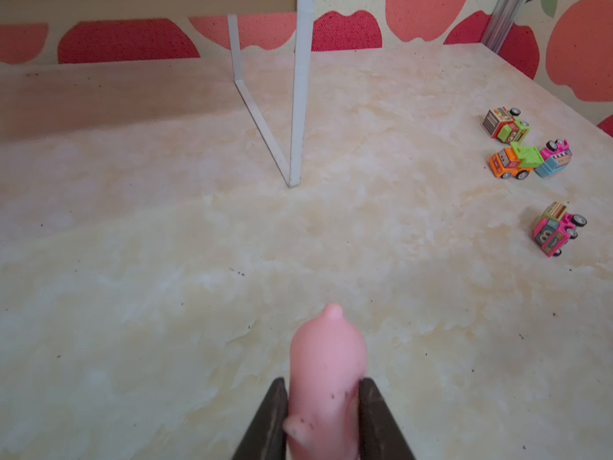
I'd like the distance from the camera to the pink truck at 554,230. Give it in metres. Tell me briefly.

Measured from the camera, the pink truck at 554,230 is 0.287 m away.

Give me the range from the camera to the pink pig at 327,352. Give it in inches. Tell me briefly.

The distance between the lens and the pink pig at 327,352 is 3.5 in.

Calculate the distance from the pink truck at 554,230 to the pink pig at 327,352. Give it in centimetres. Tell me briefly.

From the pink truck at 554,230 to the pink pig at 327,352 it is 30.1 cm.

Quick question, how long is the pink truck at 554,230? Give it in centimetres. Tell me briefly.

Measured end to end, the pink truck at 554,230 is approximately 4.4 cm.

